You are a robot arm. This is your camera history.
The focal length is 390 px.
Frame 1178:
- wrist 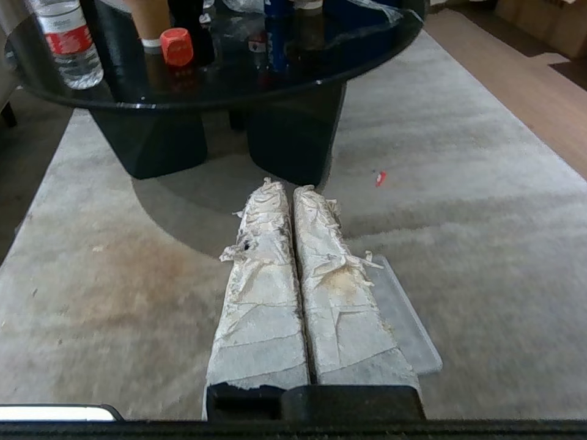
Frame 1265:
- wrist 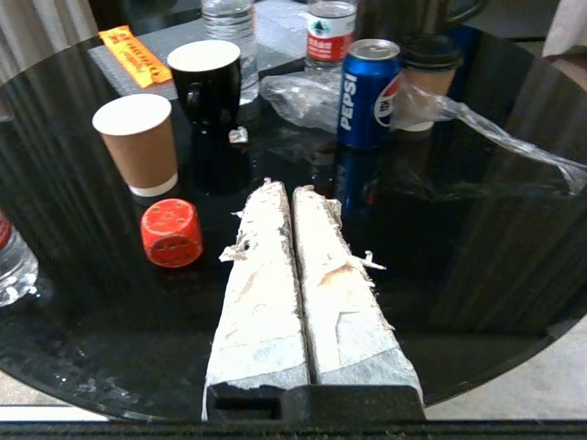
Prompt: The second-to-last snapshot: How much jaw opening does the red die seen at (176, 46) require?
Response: 5.3cm

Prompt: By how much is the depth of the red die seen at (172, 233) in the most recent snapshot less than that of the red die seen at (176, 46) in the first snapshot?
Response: 33.0cm

